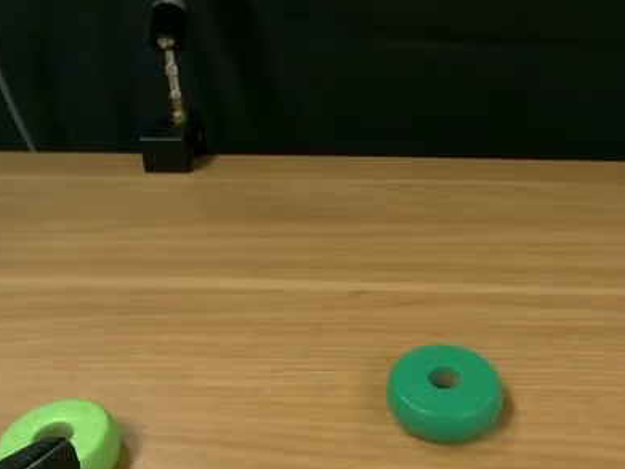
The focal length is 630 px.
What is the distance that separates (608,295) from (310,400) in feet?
0.701

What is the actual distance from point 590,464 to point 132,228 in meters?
0.379

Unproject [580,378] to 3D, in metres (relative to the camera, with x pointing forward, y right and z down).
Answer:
(0.330, 0.149, 0.080)

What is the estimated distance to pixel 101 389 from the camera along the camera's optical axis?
351 millimetres

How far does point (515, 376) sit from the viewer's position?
1.101 ft

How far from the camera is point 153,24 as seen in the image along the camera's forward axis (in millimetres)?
605

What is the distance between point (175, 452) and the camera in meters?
0.308

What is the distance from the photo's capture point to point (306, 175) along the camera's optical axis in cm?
58.9

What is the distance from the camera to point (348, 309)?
1.317ft

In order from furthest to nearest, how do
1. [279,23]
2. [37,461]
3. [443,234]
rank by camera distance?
[279,23] → [443,234] → [37,461]

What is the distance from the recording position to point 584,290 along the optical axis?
403mm

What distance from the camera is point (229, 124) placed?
0.760 meters

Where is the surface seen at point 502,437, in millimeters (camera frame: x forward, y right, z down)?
(299, 94, 101)

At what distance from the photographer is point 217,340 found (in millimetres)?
383

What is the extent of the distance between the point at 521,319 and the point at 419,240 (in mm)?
115

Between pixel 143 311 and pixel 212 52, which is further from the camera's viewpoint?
pixel 212 52

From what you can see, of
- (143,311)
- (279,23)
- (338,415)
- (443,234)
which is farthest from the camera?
(279,23)

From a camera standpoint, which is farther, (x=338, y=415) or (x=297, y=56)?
(x=297, y=56)

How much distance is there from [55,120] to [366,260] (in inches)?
19.43

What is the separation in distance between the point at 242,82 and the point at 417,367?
0.500 meters

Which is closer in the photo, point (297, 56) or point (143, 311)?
point (143, 311)

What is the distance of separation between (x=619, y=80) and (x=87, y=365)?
592mm

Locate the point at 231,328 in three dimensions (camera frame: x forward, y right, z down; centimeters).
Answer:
(39.2, -4.9, 5.9)
